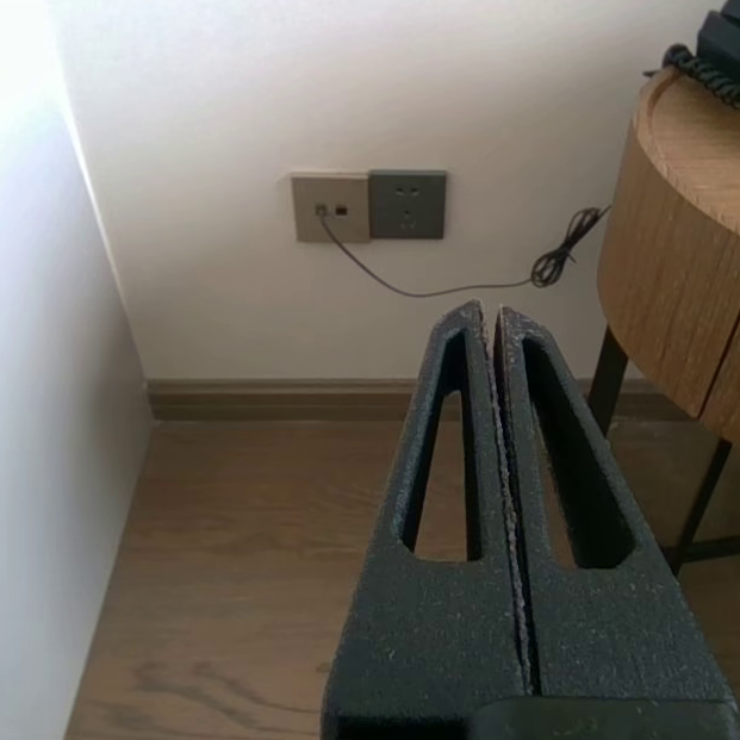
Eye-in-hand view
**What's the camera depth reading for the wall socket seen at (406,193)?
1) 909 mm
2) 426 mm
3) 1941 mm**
1)

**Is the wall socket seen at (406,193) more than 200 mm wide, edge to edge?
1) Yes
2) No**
2)

